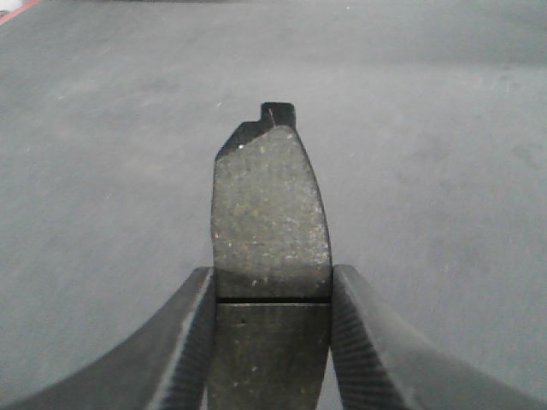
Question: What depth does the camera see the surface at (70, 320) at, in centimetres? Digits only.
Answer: 38.9

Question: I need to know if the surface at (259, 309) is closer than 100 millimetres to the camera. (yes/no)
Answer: No.

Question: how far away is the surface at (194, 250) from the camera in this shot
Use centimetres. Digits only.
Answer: 43.4

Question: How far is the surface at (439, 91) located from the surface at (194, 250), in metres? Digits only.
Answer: 0.421

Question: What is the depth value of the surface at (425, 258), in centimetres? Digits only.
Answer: 40.1

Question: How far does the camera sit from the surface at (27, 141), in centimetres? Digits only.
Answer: 61.2

